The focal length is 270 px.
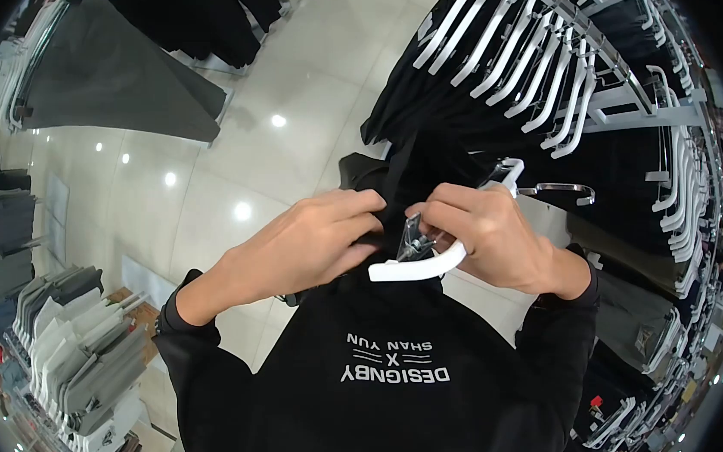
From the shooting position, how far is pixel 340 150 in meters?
1.42

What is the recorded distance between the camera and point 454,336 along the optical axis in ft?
0.98

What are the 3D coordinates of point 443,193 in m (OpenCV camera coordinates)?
(0.068, -0.027, 0.211)

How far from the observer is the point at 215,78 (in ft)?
4.38

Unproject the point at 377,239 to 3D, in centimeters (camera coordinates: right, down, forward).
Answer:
(1.6, 1.4, 27.0)

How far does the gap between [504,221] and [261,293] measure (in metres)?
0.21

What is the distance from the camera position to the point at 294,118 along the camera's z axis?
4.659 ft

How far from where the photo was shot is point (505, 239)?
170 mm

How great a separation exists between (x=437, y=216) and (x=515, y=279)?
0.09m

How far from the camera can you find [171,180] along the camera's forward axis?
1313 millimetres

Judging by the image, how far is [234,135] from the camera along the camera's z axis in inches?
55.16

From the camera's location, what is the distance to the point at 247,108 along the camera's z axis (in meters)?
1.38

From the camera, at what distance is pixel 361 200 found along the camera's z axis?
21.6cm

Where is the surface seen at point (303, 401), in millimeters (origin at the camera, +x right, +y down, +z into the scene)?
(-56, 173, 215)
